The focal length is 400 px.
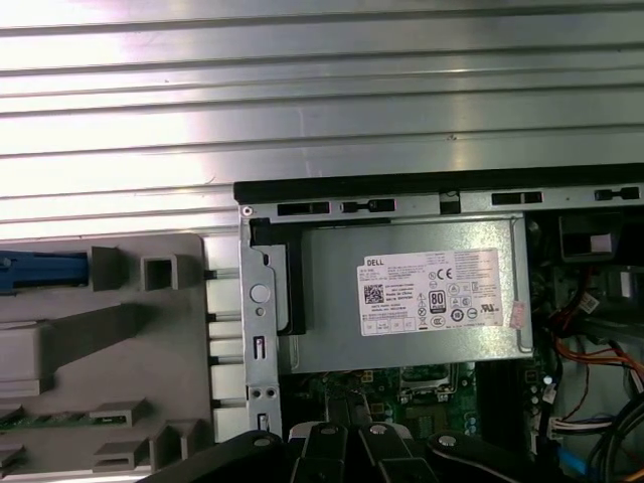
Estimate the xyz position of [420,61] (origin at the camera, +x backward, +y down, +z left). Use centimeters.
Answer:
(-37.9, -17.6, -9.4)

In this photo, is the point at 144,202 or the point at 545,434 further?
the point at 144,202

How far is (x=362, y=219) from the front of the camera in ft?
0.680

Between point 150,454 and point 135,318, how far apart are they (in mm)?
115

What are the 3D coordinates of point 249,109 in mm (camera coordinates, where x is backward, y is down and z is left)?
(-374, -129, 69)

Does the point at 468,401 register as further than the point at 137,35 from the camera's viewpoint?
No

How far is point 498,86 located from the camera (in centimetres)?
38.0

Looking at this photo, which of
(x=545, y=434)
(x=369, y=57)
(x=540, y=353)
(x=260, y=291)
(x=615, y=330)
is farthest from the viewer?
(x=369, y=57)

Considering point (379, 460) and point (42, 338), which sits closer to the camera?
point (379, 460)

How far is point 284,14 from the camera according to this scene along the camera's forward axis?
1.234 feet

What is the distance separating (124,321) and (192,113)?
199mm

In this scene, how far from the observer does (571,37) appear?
383mm

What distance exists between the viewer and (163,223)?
1.215ft

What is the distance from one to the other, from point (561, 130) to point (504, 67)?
82mm

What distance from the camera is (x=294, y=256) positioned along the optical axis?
20.1 centimetres

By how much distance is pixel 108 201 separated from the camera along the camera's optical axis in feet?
1.214

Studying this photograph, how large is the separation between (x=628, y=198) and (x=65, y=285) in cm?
37.7

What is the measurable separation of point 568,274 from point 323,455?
1.064 ft

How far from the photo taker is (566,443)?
33.8 cm

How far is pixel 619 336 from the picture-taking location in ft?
0.957

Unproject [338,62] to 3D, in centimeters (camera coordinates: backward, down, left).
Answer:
(-37.7, -17.4, -1.5)

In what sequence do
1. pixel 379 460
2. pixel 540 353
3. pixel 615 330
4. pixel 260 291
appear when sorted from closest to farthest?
pixel 379 460 → pixel 260 291 → pixel 615 330 → pixel 540 353

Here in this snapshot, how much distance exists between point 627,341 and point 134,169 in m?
0.429
